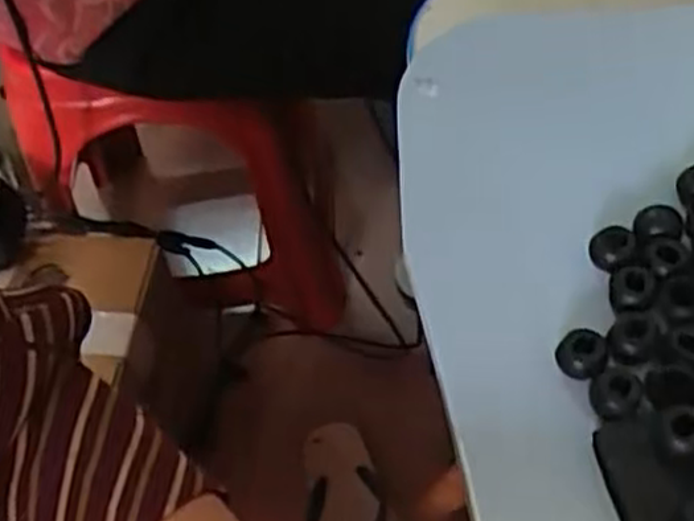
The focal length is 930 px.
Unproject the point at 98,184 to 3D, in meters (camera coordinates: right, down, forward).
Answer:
(-0.340, -0.104, 1.270)

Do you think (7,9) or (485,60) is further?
(7,9)

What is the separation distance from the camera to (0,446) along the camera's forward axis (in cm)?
30.4

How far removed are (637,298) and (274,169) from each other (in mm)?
575

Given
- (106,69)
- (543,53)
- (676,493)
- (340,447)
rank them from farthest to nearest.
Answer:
(340,447) → (106,69) → (543,53) → (676,493)

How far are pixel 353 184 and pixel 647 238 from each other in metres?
0.803

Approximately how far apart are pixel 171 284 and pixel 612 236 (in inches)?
30.85

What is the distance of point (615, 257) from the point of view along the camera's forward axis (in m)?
0.341

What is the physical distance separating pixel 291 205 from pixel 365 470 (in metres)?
0.313

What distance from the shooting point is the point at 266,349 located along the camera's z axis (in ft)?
3.546

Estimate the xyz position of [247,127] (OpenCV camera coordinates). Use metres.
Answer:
(-0.086, -0.115, 0.803)

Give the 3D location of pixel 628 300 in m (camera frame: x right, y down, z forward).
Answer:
(0.099, 0.014, 0.329)

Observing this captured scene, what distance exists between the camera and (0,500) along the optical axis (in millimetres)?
302

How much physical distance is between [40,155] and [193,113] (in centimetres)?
16.4

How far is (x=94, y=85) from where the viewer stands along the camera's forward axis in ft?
2.610

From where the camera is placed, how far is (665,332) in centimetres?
32.3

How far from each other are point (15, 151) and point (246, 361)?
1.428 ft

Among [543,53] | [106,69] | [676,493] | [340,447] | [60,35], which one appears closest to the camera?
[676,493]

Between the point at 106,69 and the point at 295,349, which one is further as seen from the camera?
the point at 295,349

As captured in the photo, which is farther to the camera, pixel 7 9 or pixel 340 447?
pixel 340 447

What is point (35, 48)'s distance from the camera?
74.2 centimetres

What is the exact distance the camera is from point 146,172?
124.4cm

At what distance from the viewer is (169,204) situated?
1.260 metres
